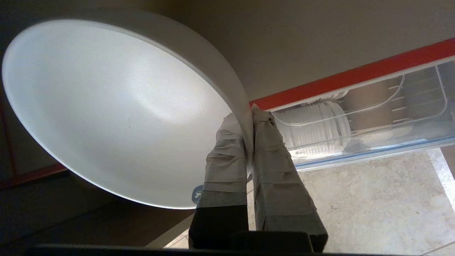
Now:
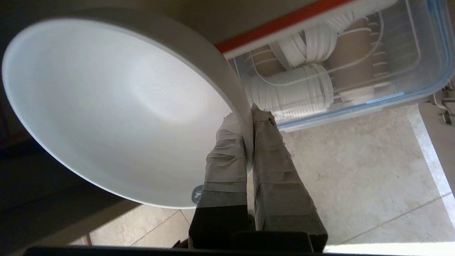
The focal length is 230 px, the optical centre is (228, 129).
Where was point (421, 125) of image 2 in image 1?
[441, 159]
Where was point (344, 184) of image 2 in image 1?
[359, 217]
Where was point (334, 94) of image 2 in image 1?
[351, 135]
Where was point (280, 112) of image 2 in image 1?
[294, 151]
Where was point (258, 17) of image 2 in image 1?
[280, 83]
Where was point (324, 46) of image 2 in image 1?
hidden
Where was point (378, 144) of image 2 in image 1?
[394, 177]
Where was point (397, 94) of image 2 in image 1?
[419, 140]
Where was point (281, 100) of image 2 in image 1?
[295, 140]
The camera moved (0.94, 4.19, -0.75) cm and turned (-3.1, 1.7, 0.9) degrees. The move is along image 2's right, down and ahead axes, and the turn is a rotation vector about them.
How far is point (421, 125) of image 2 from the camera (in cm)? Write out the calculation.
In image 1: (441, 159)
Lens distortion: small
Corrected for the turn = (441, 159) rotated by (3.1, -1.7, -0.9) degrees = (428, 143)
Parallax in y = 143 - 125 = 18 px
Pixels from centre = 143 - 129 = 14 px
Depth = (focal length * move down - pixels from centre * move ahead) / parallax = (230 * 4.19 - 14 * (-0.75)) / 18 = (963.7 - (-10.5)) / 18 = 974.2 / 18 = 54.1 cm
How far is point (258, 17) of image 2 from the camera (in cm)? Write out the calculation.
In image 1: (280, 83)
Lens distortion: small
Corrected for the turn = (280, 83) rotated by (3.1, -1.7, -0.9) degrees = (273, 69)
Parallax in y = 69 - 17 = 52 px
Pixels from centre = 69 - 129 = -60 px
Depth = (focal length * move down - pixels from centre * move ahead) / parallax = (230 * 4.19 - (-60) * (-0.75)) / 52 = (963.7 - 45) / 52 = 918.7 / 52 = 17.7 cm
